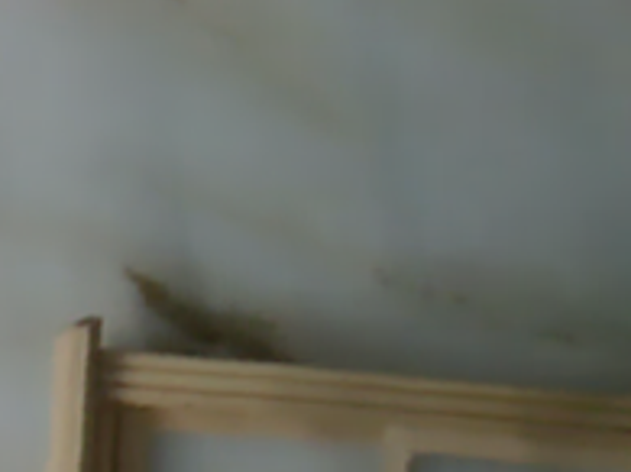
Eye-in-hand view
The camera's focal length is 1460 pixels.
What's the camera depth reading for pixel (237,101)?
290 millimetres
what is distance of pixel (305,454) to the camera
294 millimetres
Depth reading at pixel (425,363)?
291 millimetres
What's the distance to pixel (580,383) from the camera position?
288 millimetres
Depth estimate for pixel (535,98), please.
282 millimetres
How far does pixel (237,37) lie from the point of view of this shot?
289 millimetres
What is the distance between the camera and pixel (399,63)?
285 millimetres
